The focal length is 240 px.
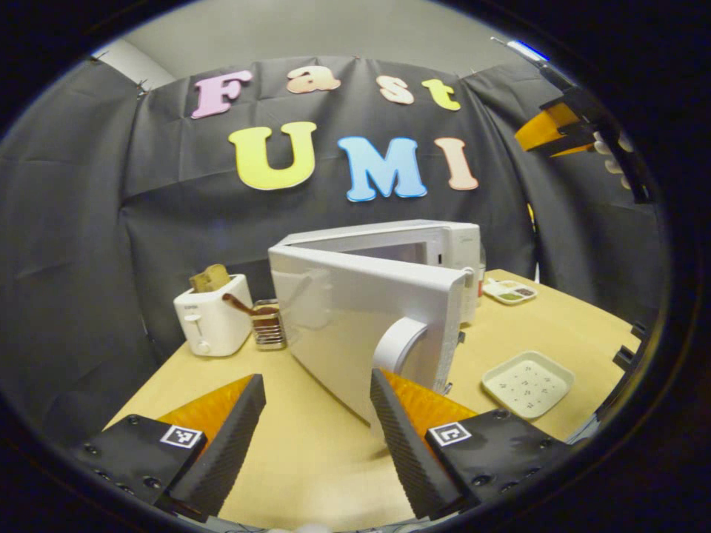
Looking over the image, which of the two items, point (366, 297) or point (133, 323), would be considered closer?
point (366, 297)

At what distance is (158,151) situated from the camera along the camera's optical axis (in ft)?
1.988

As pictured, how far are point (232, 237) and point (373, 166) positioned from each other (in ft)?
2.071

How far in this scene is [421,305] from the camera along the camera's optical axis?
0.528 ft

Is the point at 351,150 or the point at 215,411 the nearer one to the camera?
the point at 215,411

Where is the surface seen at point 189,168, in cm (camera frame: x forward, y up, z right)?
(66.9, 44.1, -61.6)

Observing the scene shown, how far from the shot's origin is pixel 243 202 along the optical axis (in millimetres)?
752

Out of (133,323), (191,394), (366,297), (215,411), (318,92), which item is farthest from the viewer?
(318,92)

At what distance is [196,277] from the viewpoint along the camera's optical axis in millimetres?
488

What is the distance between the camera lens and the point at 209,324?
44.3cm

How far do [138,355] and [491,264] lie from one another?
164.0 centimetres

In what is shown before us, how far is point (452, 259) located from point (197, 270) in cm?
82.1

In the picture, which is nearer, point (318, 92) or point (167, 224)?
point (167, 224)

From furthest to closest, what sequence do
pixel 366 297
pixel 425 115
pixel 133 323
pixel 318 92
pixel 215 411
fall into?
pixel 425 115 → pixel 318 92 → pixel 133 323 → pixel 366 297 → pixel 215 411

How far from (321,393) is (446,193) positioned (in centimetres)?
98.9

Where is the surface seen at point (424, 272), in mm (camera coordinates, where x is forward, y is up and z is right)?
(169, -5, 51)

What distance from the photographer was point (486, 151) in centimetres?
98.0

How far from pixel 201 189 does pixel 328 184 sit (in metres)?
0.484

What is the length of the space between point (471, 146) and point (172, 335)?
5.701 ft

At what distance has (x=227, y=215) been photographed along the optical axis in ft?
2.424

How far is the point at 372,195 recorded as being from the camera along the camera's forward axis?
2.904ft

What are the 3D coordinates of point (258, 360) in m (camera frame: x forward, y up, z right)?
(0.464, -0.243, -0.211)

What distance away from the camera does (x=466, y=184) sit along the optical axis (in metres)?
0.979
